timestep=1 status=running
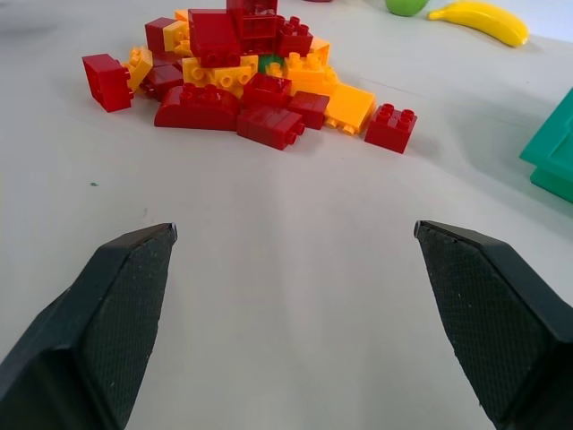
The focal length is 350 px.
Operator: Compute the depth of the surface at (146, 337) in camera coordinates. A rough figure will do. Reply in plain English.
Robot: In camera coordinates, the surface at (146, 337) has a depth of 0.08 m.
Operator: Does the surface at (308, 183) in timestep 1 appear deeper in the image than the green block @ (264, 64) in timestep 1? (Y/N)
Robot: N
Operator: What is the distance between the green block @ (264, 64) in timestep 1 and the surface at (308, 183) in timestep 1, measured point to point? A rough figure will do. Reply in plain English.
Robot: In the real scene, the green block @ (264, 64) in timestep 1 and the surface at (308, 183) in timestep 1 are separated by 0.11 m, point to point.
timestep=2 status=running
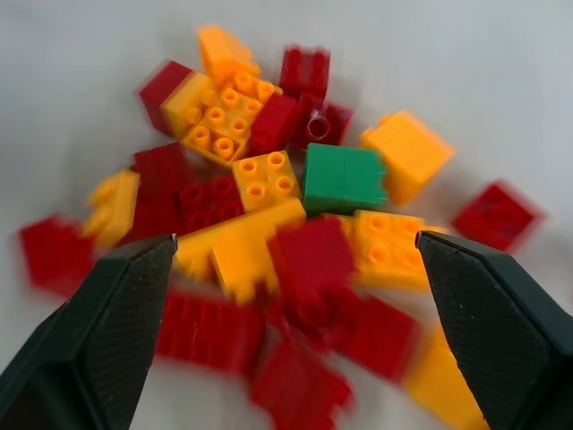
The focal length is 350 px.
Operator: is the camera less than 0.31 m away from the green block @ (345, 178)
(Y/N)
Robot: Y
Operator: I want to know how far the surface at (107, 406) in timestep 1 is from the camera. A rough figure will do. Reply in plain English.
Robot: The surface at (107, 406) in timestep 1 appears at a camera distance of 0.06 m.
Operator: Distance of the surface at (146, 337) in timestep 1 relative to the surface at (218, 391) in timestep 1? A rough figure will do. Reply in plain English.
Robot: From the surface at (218, 391) in timestep 1 to the surface at (146, 337) in timestep 1 it is 0.06 m.
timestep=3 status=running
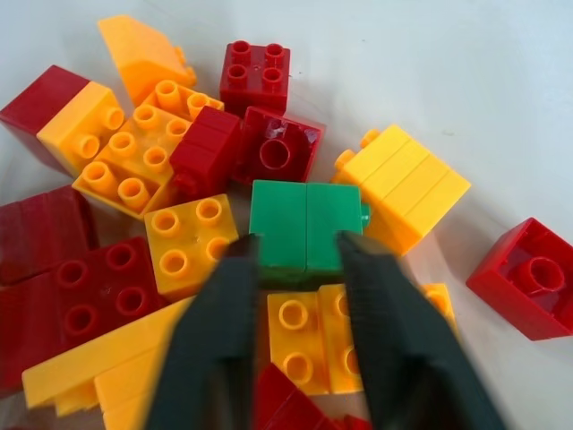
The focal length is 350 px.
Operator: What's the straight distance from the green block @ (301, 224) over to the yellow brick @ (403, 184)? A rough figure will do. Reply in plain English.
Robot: Between the green block @ (301, 224) and the yellow brick @ (403, 184), the distance is 0.04 m.
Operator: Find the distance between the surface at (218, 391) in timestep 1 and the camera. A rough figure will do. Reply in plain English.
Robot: The surface at (218, 391) in timestep 1 has a depth from the camera of 0.13 m.
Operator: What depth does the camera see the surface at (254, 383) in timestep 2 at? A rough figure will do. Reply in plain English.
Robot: Seen from the camera, the surface at (254, 383) in timestep 2 lies at a depth of 0.13 m.
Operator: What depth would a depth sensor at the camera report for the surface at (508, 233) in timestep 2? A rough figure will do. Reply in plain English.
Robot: From where the picture was taken, the surface at (508, 233) in timestep 2 is about 0.16 m away.
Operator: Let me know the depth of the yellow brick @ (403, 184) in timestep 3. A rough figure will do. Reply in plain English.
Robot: The yellow brick @ (403, 184) in timestep 3 has a depth from the camera of 0.12 m.
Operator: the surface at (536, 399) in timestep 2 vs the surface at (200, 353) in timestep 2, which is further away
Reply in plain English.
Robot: Out of the surface at (536, 399) in timestep 2 and the surface at (200, 353) in timestep 2, the one further from the camera is the surface at (200, 353) in timestep 2.
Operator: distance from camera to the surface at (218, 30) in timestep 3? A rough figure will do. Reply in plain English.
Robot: From the lens, the surface at (218, 30) in timestep 3 is about 0.19 m away.
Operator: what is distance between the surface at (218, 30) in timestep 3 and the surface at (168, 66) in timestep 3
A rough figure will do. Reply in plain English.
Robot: The distance separating the surface at (218, 30) in timestep 3 and the surface at (168, 66) in timestep 3 is roughly 0.05 m.
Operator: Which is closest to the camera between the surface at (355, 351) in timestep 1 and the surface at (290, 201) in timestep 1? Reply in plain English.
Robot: When the surface at (355, 351) in timestep 1 and the surface at (290, 201) in timestep 1 are compared by distance to the camera, the closer is the surface at (355, 351) in timestep 1.
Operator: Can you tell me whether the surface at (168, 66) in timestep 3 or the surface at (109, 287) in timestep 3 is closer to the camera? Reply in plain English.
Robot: Depth-wise, of the surface at (168, 66) in timestep 3 and the surface at (109, 287) in timestep 3, the nearer is the surface at (109, 287) in timestep 3.
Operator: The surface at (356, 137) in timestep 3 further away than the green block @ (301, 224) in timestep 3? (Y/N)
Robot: Y
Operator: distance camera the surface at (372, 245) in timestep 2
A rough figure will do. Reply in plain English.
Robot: Measured from the camera, the surface at (372, 245) in timestep 2 is 0.15 m away.
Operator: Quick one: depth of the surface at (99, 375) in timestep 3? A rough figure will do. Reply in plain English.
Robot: From where the picture was taken, the surface at (99, 375) in timestep 3 is about 0.09 m away.
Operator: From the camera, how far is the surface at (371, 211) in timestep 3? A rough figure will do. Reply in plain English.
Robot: The photo places the surface at (371, 211) in timestep 3 at a depth of 0.13 m.
